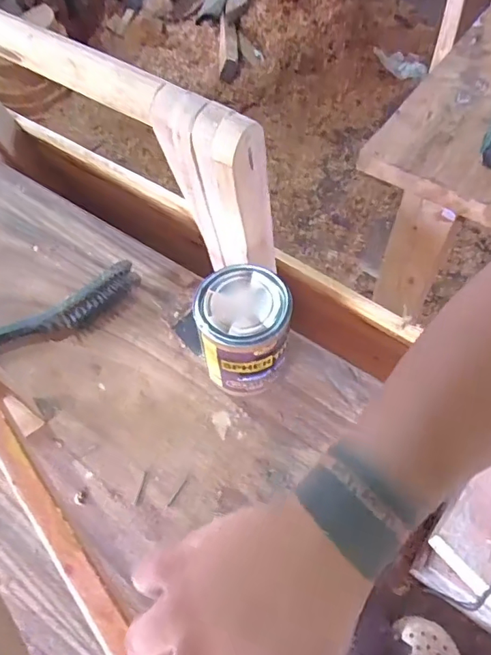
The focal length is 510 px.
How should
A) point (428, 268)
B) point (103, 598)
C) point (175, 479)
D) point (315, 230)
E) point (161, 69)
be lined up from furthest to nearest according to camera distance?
point (161, 69) → point (315, 230) → point (428, 268) → point (175, 479) → point (103, 598)

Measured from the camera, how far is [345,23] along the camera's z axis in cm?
226.0

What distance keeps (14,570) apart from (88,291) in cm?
33.9

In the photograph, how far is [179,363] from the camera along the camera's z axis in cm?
65.2

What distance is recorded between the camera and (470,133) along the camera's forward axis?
848mm

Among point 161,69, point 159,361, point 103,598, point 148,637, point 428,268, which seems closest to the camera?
point 148,637

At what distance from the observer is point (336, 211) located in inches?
71.62

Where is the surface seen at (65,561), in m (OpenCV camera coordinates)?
(-0.136, 0.177, 0.382)

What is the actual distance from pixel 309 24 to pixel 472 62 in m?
1.603

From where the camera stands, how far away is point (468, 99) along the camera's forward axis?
3.013ft

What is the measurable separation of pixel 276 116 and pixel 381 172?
1.508m

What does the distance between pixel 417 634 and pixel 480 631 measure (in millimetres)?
137

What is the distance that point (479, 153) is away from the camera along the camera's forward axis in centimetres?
81.6

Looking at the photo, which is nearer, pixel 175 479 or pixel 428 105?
pixel 175 479

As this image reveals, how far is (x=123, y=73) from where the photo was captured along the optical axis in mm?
504

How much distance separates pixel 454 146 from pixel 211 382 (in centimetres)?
56.5

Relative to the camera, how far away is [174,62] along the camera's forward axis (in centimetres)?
231.1

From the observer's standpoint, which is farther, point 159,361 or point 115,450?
point 159,361

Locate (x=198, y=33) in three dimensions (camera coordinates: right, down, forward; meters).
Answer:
(-0.219, -1.380, 2.380)

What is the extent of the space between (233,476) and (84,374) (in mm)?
236

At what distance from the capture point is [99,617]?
36.4cm

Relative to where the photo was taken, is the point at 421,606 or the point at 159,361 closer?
the point at 159,361

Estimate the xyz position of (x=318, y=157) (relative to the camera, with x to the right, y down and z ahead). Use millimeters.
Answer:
(289, -668, 2000)
